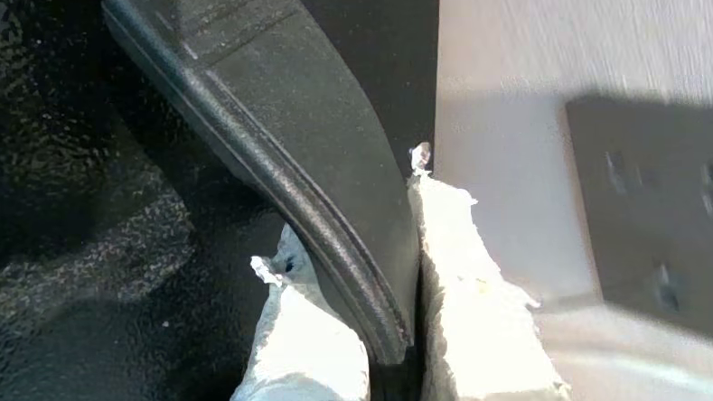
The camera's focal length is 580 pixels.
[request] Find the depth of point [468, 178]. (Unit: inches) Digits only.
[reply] 15.3
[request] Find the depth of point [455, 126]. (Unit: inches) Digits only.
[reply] 14.3
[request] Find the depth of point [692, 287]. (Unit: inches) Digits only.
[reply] 13.3
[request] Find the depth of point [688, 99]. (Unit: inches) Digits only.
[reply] 10.2
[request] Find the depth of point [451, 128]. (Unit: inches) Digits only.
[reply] 14.4
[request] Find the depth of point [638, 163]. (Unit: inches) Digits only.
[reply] 11.7
